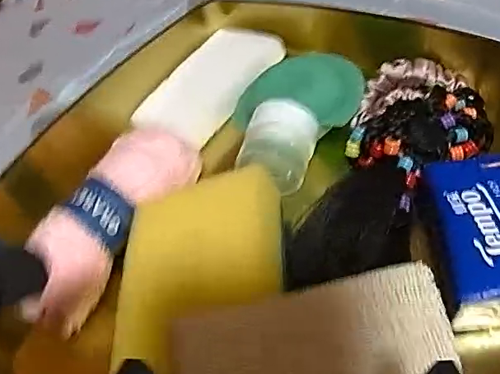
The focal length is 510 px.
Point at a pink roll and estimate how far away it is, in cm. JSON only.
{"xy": [147, 163], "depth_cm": 25.3}
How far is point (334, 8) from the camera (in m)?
0.287
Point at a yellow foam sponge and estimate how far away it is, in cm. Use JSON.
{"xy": [201, 248], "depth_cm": 21.3}
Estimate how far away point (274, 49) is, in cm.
31.6
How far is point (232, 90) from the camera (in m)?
0.301
